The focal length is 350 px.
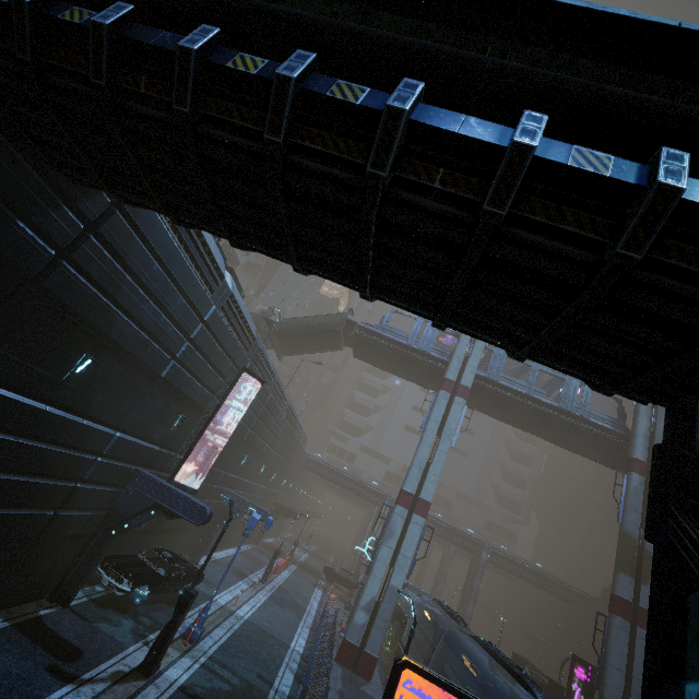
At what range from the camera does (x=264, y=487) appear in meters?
35.0

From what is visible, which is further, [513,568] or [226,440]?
[513,568]

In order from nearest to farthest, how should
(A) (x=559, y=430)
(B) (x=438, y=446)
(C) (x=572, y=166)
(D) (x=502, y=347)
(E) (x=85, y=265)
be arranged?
(C) (x=572, y=166), (D) (x=502, y=347), (E) (x=85, y=265), (B) (x=438, y=446), (A) (x=559, y=430)

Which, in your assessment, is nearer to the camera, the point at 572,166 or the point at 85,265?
the point at 572,166

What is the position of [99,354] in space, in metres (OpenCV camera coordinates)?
(-7.65, 0.15, 10.71)

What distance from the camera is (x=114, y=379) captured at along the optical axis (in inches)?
458

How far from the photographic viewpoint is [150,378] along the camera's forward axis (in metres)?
13.2

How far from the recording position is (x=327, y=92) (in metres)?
3.94

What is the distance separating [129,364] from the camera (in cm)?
1198

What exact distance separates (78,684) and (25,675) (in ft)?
4.38

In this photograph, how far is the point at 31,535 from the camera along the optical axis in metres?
10.8

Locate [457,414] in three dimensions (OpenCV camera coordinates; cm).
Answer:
(804, 485, 2611)

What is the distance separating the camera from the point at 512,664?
12516 millimetres

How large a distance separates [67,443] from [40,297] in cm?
482

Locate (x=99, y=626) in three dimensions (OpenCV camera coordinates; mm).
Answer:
(-8965, 9946, 12555)

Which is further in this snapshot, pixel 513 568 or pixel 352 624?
pixel 513 568

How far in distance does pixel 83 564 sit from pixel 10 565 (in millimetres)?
2726

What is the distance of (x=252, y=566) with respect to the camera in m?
30.5

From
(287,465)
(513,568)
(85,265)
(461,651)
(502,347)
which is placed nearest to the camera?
(502,347)

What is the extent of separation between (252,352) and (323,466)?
109ft

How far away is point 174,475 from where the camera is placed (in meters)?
16.5

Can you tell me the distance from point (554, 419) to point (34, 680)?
30871 mm

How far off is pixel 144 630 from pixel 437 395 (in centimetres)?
2116
